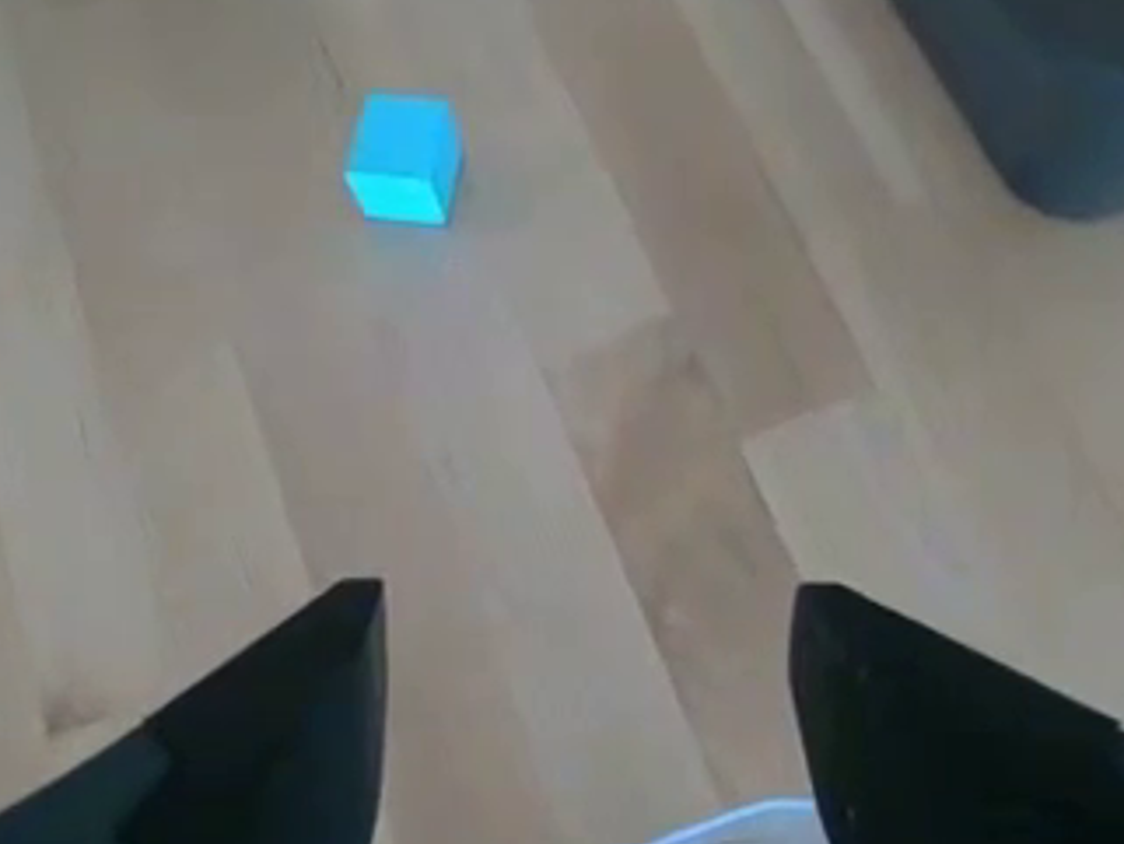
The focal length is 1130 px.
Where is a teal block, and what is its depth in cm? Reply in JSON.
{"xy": [400, 166], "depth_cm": 36.8}
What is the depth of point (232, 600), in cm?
36.2
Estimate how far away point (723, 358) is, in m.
0.365
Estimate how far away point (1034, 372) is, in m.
0.351
